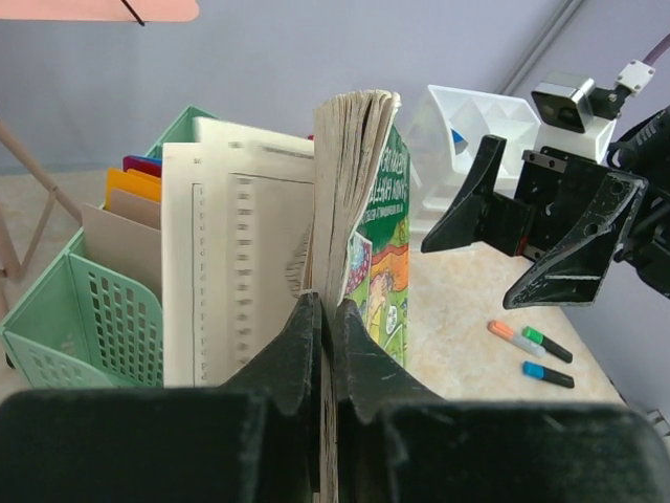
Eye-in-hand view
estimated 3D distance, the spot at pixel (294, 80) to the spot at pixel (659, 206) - 62.7 centimetres
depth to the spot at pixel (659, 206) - 38.4 centimetres
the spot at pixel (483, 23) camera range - 89.1 centimetres
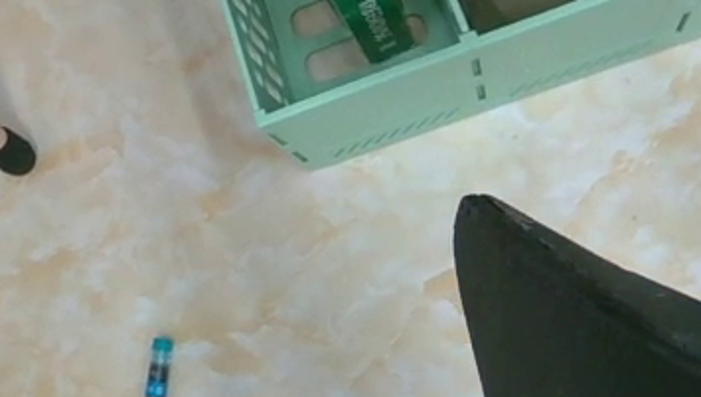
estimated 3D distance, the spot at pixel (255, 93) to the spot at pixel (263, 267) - 10.6 centimetres
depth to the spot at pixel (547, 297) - 11.6 centimetres
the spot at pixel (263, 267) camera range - 40.0 centimetres
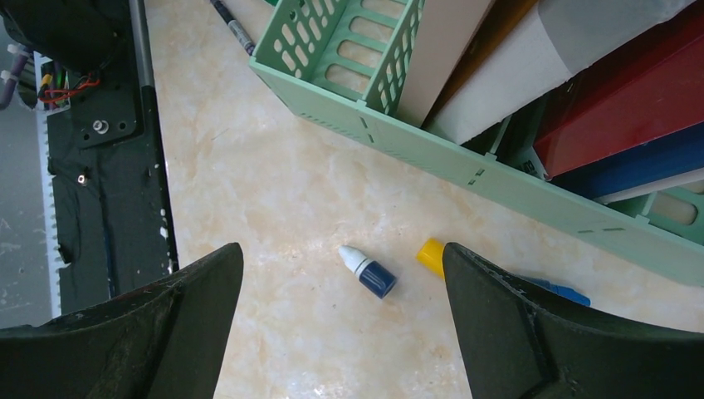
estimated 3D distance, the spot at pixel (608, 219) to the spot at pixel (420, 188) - 13.0 centimetres
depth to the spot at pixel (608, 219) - 19.1 centimetres
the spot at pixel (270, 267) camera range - 30.5 centimetres
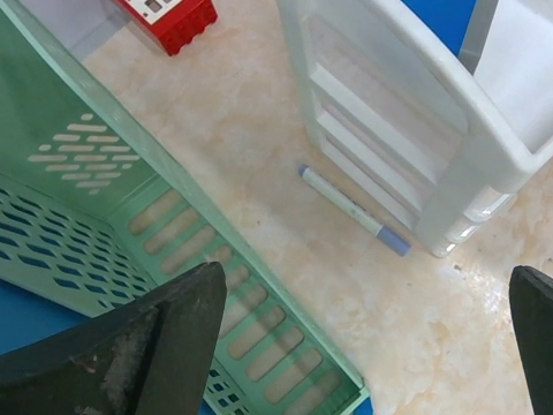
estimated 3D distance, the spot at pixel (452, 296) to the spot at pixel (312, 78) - 22.2 centimetres
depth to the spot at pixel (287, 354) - 42.1 centimetres
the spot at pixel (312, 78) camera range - 32.8 centimetres
